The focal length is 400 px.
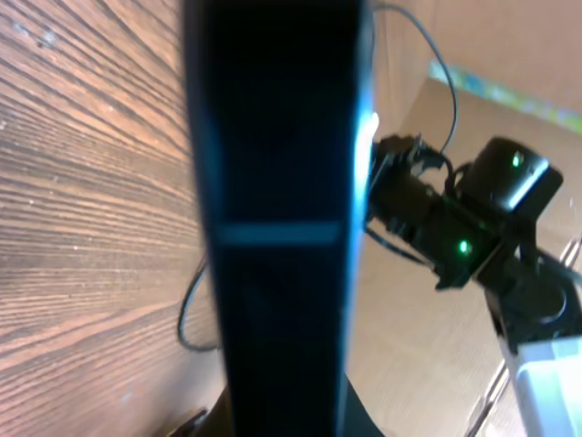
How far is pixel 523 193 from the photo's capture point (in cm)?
32.7

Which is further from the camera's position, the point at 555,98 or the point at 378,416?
the point at 378,416

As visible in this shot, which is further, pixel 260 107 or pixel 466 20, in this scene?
pixel 466 20

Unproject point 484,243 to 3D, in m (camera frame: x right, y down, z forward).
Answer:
(0.162, 0.021, 0.327)

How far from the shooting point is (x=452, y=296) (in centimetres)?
86.6

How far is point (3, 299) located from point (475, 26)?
0.781 m

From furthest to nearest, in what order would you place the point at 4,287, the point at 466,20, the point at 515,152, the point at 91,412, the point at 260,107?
the point at 466,20, the point at 515,152, the point at 91,412, the point at 4,287, the point at 260,107

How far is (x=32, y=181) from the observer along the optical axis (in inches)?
6.67

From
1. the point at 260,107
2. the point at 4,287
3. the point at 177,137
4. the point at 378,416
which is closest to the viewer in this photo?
the point at 260,107

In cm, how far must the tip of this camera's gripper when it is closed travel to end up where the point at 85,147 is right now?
14.8

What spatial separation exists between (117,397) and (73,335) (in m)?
0.114

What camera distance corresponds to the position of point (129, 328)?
293 millimetres

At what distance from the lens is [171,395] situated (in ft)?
0.241

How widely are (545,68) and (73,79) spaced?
2.629 feet

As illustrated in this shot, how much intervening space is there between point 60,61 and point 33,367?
17.0 centimetres

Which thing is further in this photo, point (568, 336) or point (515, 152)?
point (515, 152)

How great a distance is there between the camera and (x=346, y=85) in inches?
1.76

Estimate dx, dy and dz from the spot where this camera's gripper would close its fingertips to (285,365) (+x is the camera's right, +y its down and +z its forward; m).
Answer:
(-0.001, -0.012, -0.036)

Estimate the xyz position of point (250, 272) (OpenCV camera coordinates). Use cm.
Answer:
(-0.5, 0.7, 5.2)

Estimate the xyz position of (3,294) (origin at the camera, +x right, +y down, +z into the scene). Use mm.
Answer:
(-133, 35, 182)

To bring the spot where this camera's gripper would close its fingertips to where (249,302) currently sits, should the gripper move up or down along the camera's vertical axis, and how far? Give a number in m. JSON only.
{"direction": "up", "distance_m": 0.022}

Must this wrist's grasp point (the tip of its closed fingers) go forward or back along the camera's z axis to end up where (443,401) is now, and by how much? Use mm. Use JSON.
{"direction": "back", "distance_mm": 32}

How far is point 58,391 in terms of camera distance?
0.832ft

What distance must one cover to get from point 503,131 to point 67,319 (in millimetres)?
918

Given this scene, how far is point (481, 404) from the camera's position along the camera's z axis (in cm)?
83.0

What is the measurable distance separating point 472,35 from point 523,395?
0.644 metres

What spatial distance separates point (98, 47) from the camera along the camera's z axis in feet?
0.549
